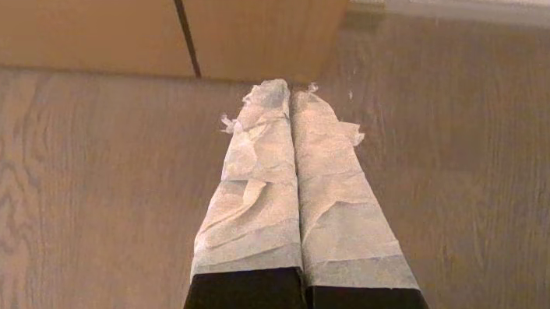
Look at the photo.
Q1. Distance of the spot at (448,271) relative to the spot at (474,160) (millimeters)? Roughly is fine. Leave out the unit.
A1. 153

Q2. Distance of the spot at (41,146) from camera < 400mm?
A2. No.

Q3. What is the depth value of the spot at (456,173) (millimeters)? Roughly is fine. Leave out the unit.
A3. 704

